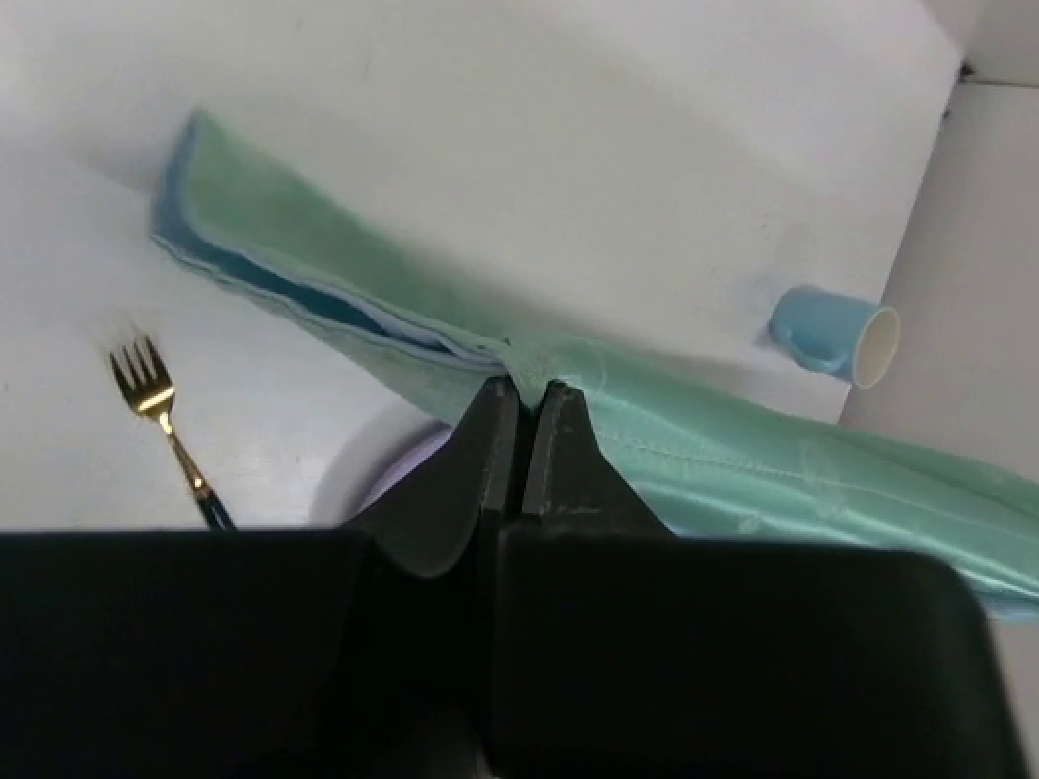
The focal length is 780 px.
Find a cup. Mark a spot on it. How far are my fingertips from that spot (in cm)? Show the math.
Where the fingertips would meet: at (528, 399), depth ≈ 14.9 cm
Cup: at (836, 330), depth ≈ 73.1 cm
Forward = object depth − fingertip depth = 73.1 − 14.9 = 58.2 cm
Right of the fingertips ≈ 26.8 cm
Down from the fingertips ≈ 0.0 cm
Distance = √(forward² + right² + down²) = √(58.2² + 26.8² + 0.0²) = 64.1 cm
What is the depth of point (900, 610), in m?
0.032
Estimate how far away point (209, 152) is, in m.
0.397
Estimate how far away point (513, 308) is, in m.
0.563
